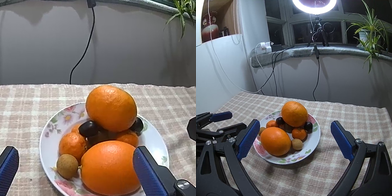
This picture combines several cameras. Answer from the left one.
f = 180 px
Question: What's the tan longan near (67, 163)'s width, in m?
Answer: 0.025 meters

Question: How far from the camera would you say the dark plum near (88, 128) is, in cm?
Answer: 22.9 centimeters

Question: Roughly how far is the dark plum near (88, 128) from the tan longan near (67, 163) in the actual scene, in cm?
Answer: 5.6 centimeters

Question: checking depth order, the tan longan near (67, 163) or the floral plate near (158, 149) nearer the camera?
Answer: The tan longan

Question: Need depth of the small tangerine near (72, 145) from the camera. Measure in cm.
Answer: 21.3 centimeters

